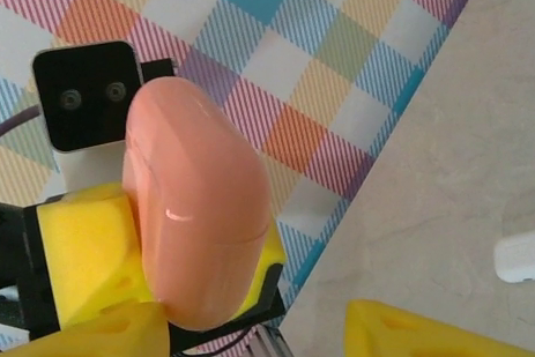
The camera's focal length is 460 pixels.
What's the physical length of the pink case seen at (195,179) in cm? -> 5.4
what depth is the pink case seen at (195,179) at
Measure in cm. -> 7.8
